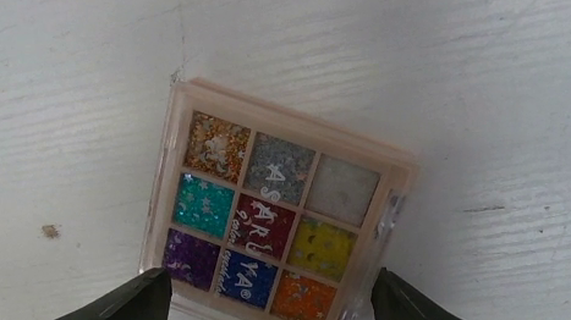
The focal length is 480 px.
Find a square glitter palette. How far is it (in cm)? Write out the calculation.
Pixel: (275, 204)
Edge pixels: (156, 181), (379, 262)
Apparent span = sqrt((379 - 156)^2 + (262 - 181)^2) = 237 px
Real span: about 7.3 cm
Depth = focal length * real span / apparent span = 480 * 7.3 / 237 = 14.8 cm
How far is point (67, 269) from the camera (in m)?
0.171
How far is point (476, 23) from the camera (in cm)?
11.8
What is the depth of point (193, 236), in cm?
15.0
